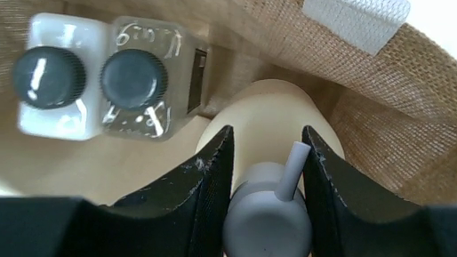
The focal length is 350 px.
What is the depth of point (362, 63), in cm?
17.2
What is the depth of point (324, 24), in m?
0.15
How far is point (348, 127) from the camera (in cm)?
29.0
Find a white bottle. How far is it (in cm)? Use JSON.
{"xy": [50, 79], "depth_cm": 19.2}
